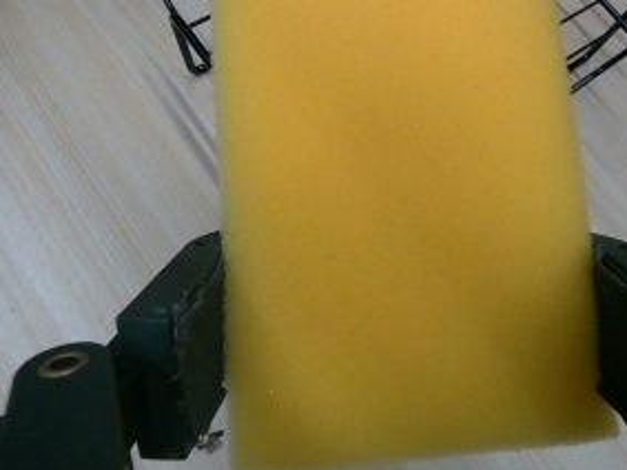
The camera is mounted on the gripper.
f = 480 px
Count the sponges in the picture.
Just one
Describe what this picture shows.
A dark gripper holds a yellow sponge between its jaws above a pale wood-grain surface, with parts of a black wire object visible behind it.
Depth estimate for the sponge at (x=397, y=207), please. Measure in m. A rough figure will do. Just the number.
0.08
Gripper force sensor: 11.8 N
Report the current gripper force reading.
11.8 N
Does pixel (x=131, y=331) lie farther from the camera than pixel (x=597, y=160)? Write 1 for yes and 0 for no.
0
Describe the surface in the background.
It is a pale surface with a wood-grain look.
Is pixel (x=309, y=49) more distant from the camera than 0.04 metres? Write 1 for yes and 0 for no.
1
